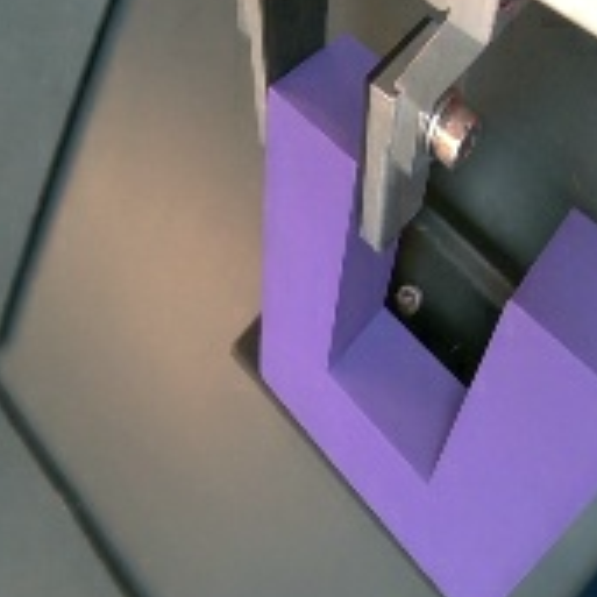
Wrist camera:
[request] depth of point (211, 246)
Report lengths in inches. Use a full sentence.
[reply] Measured from the camera, point (211, 246) is 10.8 inches away.
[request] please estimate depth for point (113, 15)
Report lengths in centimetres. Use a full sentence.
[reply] Point (113, 15) lies at roughly 28.8 centimetres from the camera.
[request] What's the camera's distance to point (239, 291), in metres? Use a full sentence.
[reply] From the viewpoint of this photo, point (239, 291) is 0.270 metres away.
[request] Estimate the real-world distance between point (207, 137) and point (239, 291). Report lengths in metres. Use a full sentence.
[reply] Measured point to point, point (207, 137) and point (239, 291) are 0.059 metres apart.
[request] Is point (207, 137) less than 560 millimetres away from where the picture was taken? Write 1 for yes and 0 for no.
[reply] 1
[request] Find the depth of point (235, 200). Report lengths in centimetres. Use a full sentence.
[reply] The range from the camera to point (235, 200) is 26.6 centimetres.
